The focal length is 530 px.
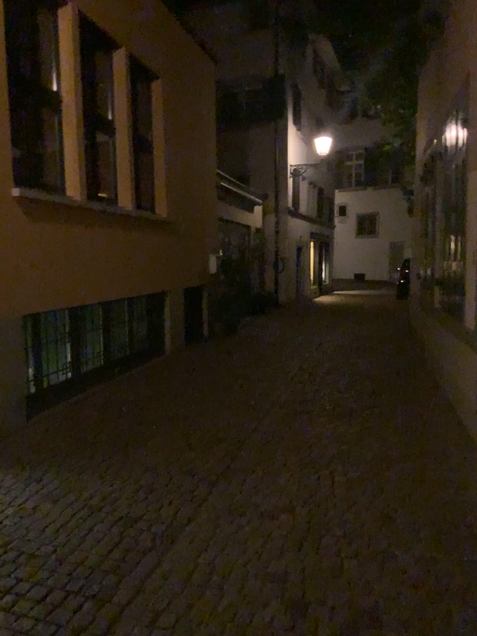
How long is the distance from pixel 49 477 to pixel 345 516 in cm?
203

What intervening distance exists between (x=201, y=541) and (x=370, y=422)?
7.73 feet

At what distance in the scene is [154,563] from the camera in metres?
2.69

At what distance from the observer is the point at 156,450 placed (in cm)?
422

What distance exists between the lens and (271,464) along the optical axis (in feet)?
12.8

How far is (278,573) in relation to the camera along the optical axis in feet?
8.46

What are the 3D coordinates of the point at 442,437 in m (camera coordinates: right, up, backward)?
(1.67, -1.03, -4.29)

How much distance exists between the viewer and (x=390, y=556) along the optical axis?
2688 millimetres

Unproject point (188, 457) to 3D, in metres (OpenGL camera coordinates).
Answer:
(-0.38, -1.13, -4.08)

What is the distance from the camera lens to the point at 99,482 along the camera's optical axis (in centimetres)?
361

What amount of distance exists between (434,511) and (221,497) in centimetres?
130

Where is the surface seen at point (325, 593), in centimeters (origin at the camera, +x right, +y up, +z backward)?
(40, -130, -242)

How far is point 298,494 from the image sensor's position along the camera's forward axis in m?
3.41

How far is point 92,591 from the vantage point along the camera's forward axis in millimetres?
2471

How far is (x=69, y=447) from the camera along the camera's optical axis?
13.8 ft
